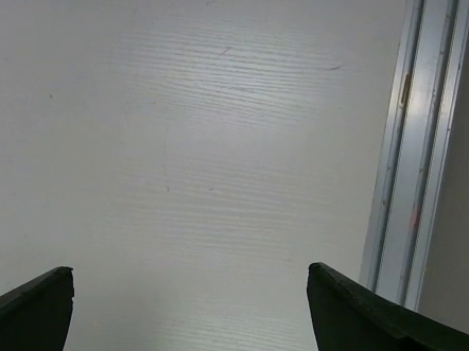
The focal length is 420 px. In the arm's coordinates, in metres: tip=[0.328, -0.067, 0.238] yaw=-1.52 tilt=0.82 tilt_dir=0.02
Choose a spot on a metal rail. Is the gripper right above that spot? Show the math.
Metal rail: at (410, 153)
Spot straight below the gripper: (194, 227)
Error right in the picture ≈ 0.189 m
Error up in the picture ≈ 0.061 m
Picture right, in the arm's axes = (cos(yaw), sin(yaw)) = (cos(-1.52), sin(-1.52)) = (0.051, -0.999)
Picture up, in the arm's axes = (-sin(yaw), cos(yaw)) = (0.999, 0.051)
Move = error right × picture right + error up × picture up = 0.189 × (0.051, -0.999) + 0.061 × (0.999, 0.051) = (0.071, -0.186) m
New position = tip + move = (0.328, -0.067) + (0.071, -0.186) = (0.399, -0.253) m
Length of the move = √(0.071² + (-0.186)²) = 0.199 m
Lined up (within 0.02 m)? 0.199 ≥ 0.02, so no
